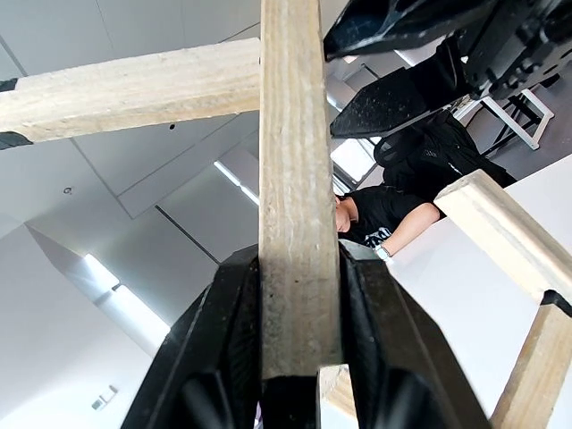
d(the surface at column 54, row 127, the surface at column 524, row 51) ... 0.205 m.
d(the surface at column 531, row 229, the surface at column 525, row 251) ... 0.015 m.
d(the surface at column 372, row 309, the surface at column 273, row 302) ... 0.029 m.
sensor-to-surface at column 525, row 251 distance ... 0.177 m.
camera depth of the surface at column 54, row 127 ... 0.115 m.
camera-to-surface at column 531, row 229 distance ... 0.178 m.
